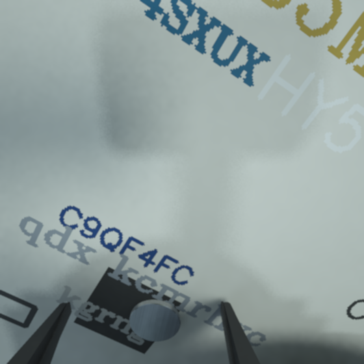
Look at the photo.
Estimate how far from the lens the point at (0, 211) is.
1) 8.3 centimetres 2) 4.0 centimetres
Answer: 1
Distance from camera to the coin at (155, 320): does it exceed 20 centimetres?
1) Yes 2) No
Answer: 2
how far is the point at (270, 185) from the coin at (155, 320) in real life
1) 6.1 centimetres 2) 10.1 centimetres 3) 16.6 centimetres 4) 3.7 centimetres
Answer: 1
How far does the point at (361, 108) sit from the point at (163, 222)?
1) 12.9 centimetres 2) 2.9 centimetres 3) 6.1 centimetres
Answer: 3
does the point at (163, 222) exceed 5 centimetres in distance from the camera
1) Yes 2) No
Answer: 1
